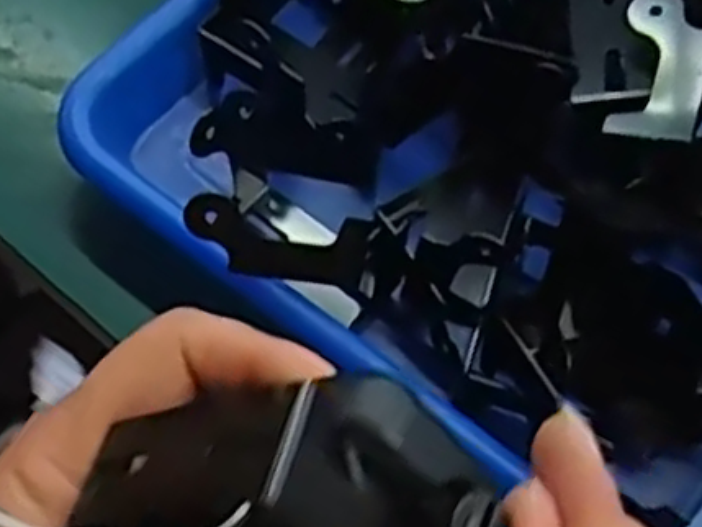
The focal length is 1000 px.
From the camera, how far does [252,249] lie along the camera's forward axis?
0.952 feet

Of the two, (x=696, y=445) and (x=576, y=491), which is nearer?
(x=576, y=491)

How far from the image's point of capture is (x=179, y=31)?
1.122ft

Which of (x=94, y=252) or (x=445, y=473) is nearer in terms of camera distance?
(x=445, y=473)

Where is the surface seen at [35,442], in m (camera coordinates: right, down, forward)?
(-0.068, 0.039, 0.213)

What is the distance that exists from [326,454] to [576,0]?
20.2cm

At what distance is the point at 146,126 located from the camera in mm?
341

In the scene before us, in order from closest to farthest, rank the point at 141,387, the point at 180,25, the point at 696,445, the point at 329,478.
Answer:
the point at 329,478 < the point at 141,387 < the point at 696,445 < the point at 180,25

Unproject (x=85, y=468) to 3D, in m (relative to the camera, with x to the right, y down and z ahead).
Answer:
(-0.057, 0.044, 0.211)

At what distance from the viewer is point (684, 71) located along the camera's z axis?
0.981 feet

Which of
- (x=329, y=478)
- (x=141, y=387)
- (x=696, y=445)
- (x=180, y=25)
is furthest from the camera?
(x=180, y=25)

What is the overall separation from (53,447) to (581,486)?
0.11 m

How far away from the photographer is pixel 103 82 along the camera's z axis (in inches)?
12.91

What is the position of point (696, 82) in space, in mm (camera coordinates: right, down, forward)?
(100, -52, 297)

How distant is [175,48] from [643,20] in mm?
152

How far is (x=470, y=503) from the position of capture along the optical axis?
19.2 centimetres

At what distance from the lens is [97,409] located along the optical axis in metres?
0.22

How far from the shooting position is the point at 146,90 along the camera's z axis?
0.34 metres

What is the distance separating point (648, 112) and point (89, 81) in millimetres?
176

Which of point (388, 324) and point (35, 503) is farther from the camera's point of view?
point (388, 324)

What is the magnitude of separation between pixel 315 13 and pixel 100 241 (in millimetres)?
119

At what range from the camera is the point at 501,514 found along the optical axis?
0.20 m
